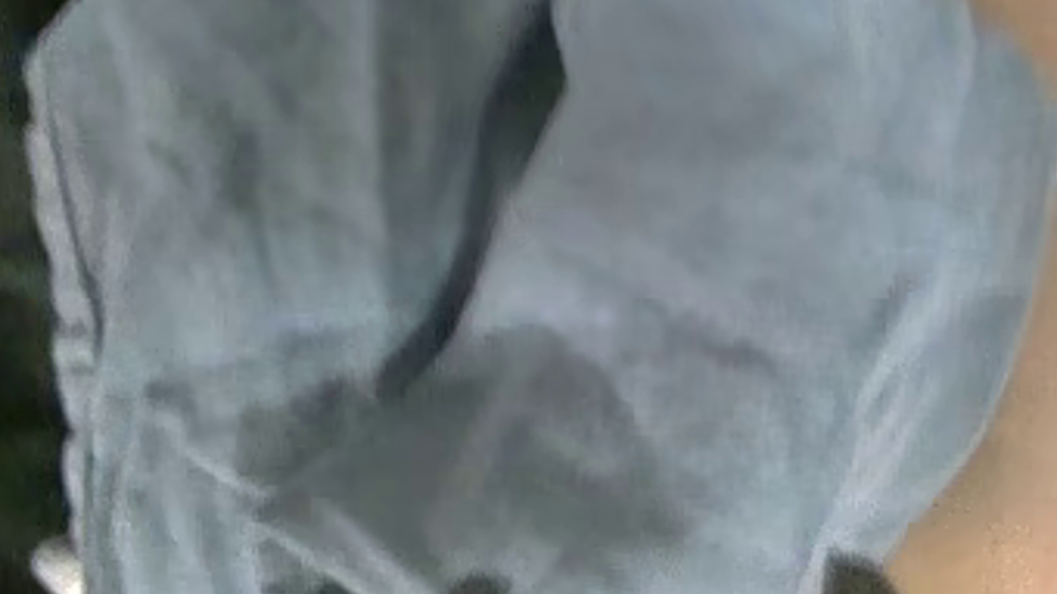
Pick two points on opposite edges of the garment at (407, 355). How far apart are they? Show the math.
Physical size ≈ 16.5 cm
Edges: (64, 393), (1029, 288)
Size in the image = √((1029 - 64)² + (393 - 288)²) = 971 px
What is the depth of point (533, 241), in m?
0.146
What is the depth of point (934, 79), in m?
0.147
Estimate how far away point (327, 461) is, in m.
0.155
